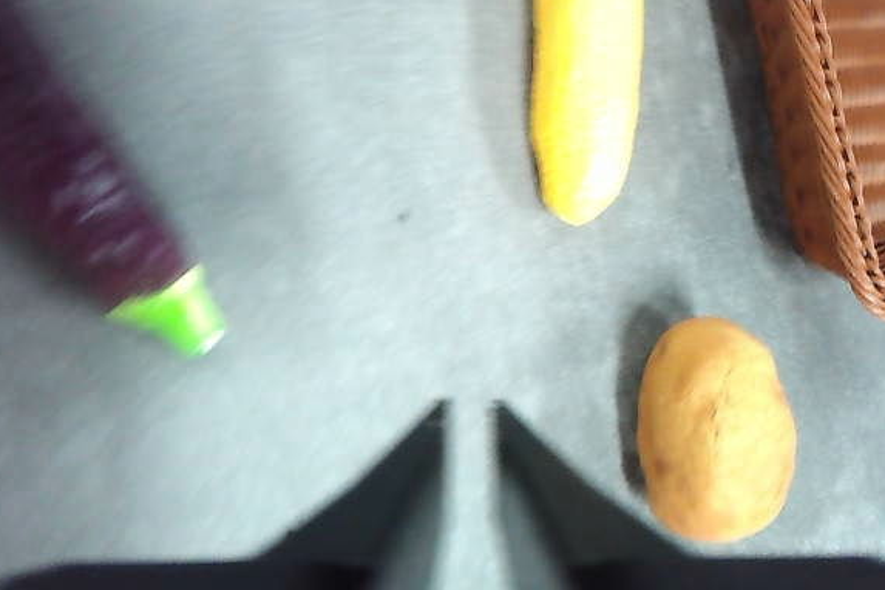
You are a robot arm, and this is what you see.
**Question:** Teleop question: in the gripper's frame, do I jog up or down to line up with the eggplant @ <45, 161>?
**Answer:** up

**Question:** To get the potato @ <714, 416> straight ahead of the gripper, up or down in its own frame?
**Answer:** down

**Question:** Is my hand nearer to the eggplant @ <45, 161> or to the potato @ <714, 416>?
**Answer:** eggplant

